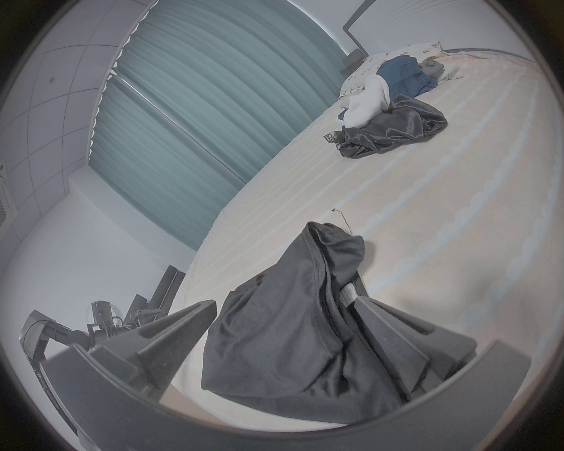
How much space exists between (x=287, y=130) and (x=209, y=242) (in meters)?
1.27

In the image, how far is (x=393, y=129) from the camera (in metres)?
0.21

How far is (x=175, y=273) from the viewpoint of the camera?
6.641 ft

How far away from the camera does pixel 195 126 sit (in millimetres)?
1303

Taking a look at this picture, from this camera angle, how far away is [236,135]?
55.43 inches

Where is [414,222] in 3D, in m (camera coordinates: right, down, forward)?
(0.154, -0.004, 0.142)

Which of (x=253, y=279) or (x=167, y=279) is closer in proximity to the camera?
(x=253, y=279)

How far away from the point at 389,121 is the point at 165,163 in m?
2.17

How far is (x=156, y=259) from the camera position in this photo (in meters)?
1.93

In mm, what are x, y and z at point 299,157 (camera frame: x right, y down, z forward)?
(79, -304, 642)

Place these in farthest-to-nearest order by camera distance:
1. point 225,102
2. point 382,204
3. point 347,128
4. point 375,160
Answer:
point 225,102
point 347,128
point 375,160
point 382,204

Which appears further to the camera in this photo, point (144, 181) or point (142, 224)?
point (142, 224)

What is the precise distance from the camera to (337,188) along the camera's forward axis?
29.3 centimetres

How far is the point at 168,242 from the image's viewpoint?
2.11 metres

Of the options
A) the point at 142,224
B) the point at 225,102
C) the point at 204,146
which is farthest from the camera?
the point at 142,224

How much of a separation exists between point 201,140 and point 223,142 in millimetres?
257

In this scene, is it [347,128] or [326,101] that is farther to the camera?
[326,101]

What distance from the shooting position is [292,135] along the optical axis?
141.7 cm

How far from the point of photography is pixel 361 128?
28.6cm

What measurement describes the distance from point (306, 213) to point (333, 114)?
28.76 inches

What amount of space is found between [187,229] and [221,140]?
146.1 centimetres

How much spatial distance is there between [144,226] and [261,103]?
7.818ft

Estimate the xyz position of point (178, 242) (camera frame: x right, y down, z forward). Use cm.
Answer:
(-172.3, 28.1, 225.6)
